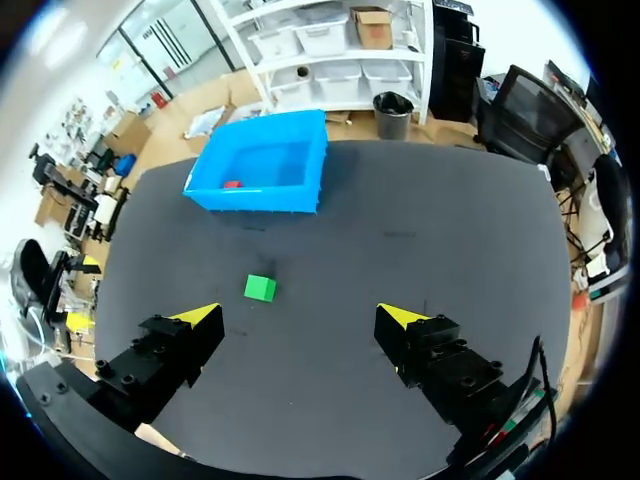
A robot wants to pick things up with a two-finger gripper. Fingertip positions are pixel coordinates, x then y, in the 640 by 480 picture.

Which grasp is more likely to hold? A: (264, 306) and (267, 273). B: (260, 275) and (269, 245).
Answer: A

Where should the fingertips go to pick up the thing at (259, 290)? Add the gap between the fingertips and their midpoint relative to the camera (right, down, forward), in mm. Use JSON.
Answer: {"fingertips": [[245, 299], [281, 278]], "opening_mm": 62, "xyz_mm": [-61, 77, 278]}

